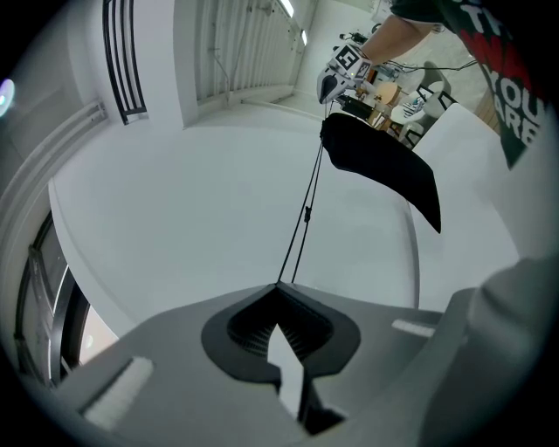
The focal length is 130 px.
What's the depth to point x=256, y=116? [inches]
I'd estimate 44.9 inches.
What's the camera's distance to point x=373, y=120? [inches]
Roughly 66.7 inches.
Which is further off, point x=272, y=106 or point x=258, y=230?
I'd go with point x=272, y=106.
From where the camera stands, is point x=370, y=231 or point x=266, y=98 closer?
Point x=370, y=231 is the nearer one.
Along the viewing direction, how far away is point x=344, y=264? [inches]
That's 18.2 inches.
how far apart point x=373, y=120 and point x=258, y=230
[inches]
I'd say 111.7 inches.
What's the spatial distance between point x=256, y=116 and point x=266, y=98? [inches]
I'd say 62.3 inches.
